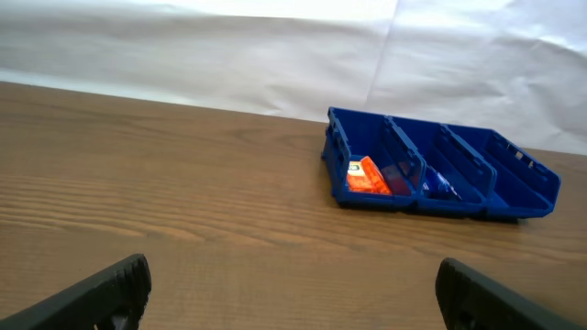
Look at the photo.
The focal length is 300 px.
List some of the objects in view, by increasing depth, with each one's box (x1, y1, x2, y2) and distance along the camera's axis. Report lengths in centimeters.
1. blue plastic bin: [322, 107, 560, 218]; 38.1 cm
2. blue snack packet: [423, 167, 462, 201]; 41.7 cm
3. orange snack packet: [347, 156, 392, 195]; 42.8 cm

